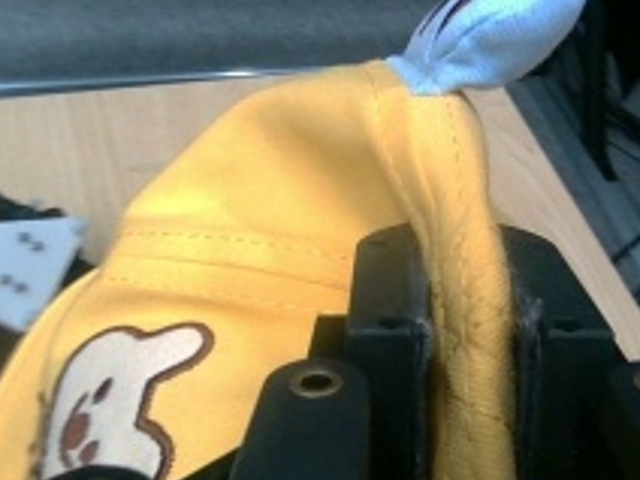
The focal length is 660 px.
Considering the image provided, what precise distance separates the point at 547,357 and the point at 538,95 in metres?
1.641

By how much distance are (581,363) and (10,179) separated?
0.455 meters

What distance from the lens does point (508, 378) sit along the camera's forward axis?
0.271ft

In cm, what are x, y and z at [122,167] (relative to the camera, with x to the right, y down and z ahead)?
(-13.8, -5.1, 48.0)

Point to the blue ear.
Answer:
(496,19)

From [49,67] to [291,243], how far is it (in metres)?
1.393

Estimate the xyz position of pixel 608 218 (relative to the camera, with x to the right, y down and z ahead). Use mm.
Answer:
(638, -47, 1393)

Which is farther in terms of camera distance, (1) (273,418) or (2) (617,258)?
(2) (617,258)

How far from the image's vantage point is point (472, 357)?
84 millimetres

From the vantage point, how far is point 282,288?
0.135 meters

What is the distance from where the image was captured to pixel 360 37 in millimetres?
1500

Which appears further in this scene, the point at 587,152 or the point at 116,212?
the point at 587,152

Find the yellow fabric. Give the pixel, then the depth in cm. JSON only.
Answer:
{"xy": [469, 300], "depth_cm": 8.5}

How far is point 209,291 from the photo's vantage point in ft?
0.464

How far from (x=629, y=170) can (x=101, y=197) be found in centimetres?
135.4

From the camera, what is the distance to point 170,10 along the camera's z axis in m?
1.451

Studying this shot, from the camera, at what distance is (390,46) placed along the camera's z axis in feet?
4.925

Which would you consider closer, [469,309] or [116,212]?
[469,309]

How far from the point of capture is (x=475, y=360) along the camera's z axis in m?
0.083
